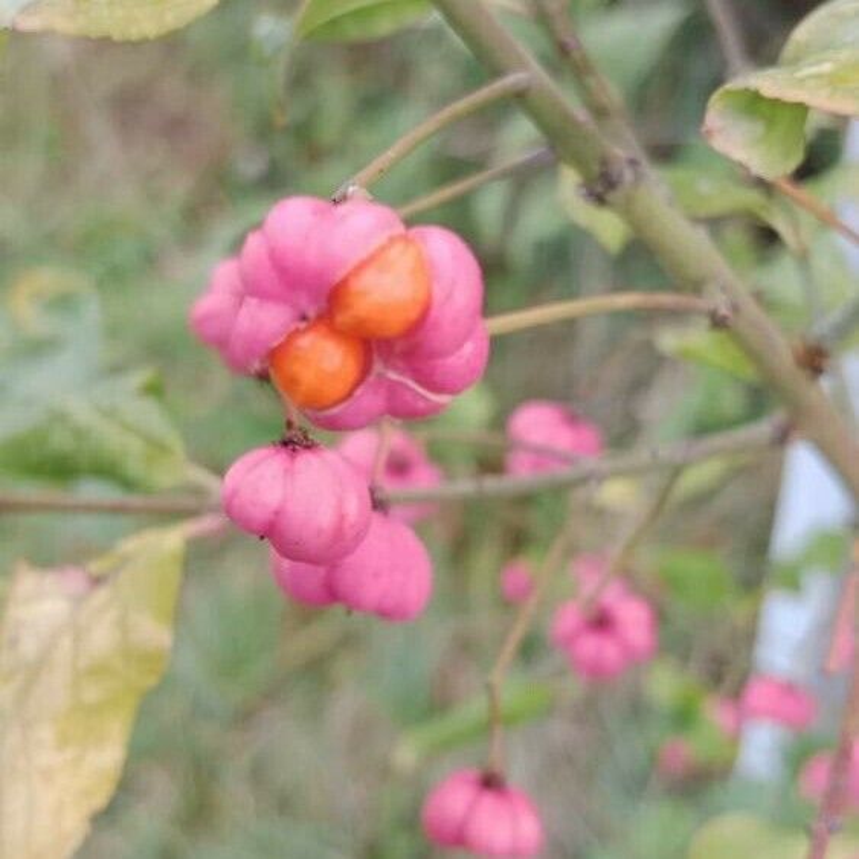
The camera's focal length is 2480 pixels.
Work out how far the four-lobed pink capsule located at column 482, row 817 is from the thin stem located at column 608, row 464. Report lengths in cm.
4
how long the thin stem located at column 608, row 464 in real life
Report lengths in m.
0.04
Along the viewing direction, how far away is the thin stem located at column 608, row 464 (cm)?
22
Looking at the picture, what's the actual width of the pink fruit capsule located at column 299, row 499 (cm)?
1
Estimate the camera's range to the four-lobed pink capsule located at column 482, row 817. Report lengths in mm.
240
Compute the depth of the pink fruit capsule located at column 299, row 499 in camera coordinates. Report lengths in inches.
7
